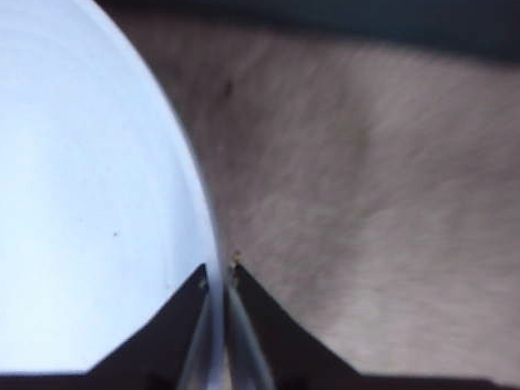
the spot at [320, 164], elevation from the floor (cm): 0.0
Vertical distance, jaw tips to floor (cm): 7.9
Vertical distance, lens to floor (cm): 19.4
